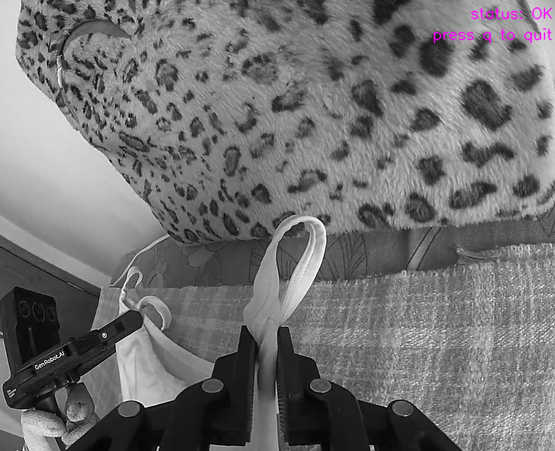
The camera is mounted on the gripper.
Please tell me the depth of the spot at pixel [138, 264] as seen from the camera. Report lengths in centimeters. 40.9 cm or so.
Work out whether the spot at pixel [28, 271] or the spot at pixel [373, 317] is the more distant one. The spot at pixel [28, 271] is further away.
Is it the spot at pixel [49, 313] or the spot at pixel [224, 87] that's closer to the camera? The spot at pixel [224, 87] is the nearer one.
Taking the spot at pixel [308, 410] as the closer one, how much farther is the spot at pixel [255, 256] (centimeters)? The spot at pixel [255, 256] is farther by 15.1 cm.
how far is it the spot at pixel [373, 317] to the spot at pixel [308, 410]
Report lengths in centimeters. My estimate is 7.5 cm.
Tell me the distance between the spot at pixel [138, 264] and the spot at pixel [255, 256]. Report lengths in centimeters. Somewhere around 29.0 cm.
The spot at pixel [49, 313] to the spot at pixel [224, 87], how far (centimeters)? I get 29.0 cm.
